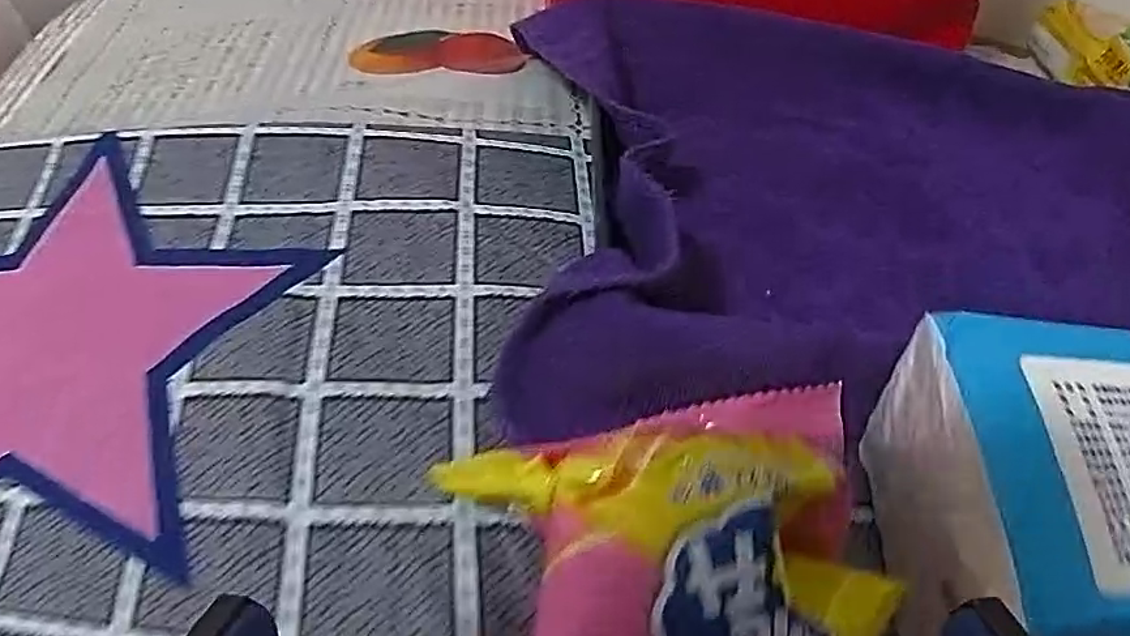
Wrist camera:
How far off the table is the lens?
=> roughly 0.174m
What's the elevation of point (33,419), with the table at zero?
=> roughly 0.000m
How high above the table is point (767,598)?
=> roughly 0.059m
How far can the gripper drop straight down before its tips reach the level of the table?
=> roughly 0.053m
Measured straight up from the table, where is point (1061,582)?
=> roughly 0.054m
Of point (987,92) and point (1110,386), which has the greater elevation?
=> point (1110,386)
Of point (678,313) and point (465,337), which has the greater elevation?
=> point (678,313)
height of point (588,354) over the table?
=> roughly 0.026m
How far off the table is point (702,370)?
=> roughly 0.026m
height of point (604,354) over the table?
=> roughly 0.027m
